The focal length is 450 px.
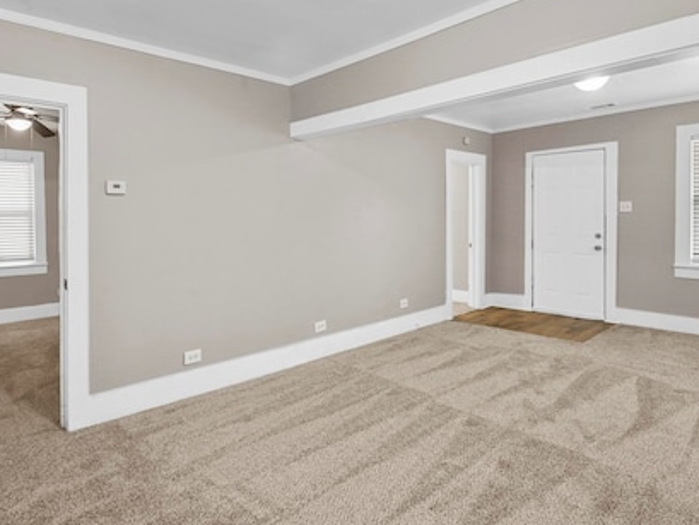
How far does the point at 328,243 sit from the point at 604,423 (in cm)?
252

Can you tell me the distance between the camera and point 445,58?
2.91m

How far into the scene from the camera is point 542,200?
21.2ft

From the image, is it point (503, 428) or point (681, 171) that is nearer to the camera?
point (503, 428)

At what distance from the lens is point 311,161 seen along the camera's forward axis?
426cm

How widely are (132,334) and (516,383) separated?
9.75 feet

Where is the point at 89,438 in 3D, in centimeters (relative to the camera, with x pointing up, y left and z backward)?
(-109, 163, -272)

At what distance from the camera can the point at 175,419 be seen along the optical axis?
3.03 meters

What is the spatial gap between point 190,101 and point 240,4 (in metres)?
1.00

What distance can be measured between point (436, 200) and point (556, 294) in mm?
2129

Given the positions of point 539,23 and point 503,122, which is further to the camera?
point 503,122

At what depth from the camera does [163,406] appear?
324cm

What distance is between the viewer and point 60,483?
225 cm

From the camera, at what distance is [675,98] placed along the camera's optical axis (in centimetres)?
535

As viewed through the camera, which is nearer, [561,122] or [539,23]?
[539,23]

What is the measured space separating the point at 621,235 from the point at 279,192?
14.1 ft

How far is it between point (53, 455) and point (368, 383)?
223cm

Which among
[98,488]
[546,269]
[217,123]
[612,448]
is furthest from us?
[546,269]

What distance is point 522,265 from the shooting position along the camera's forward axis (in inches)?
264

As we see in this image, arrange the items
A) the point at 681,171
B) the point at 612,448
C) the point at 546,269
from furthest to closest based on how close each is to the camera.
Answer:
the point at 546,269 → the point at 681,171 → the point at 612,448

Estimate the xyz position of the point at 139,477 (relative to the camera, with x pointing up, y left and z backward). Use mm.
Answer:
(-1126, 1113, -2344)

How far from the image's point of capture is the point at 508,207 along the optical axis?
6.79 metres

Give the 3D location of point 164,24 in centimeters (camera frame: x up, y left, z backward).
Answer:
(154, 120, -272)
